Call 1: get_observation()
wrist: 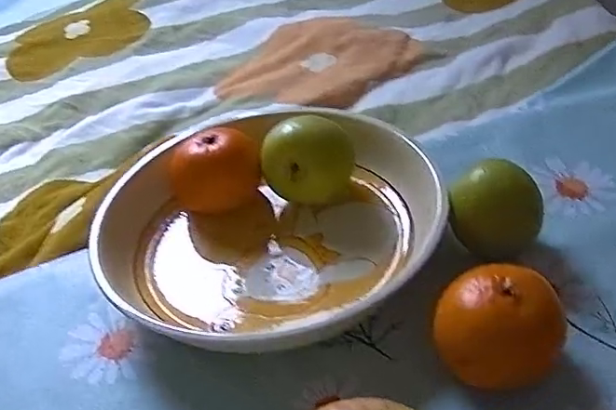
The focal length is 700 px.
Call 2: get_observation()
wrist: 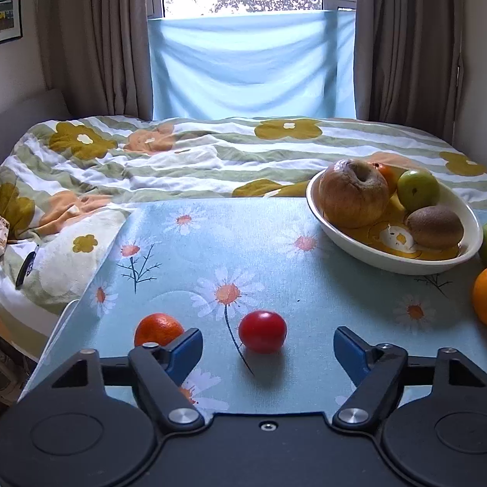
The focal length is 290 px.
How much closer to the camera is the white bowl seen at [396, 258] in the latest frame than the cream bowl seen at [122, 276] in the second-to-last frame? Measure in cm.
16.6 centimeters.
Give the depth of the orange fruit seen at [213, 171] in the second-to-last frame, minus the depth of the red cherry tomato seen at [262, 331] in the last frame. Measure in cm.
21.0 centimeters.
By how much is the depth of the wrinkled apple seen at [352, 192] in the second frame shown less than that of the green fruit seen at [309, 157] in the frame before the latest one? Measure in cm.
14.3 centimeters.
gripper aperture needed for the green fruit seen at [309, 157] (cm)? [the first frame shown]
5.5 centimeters.
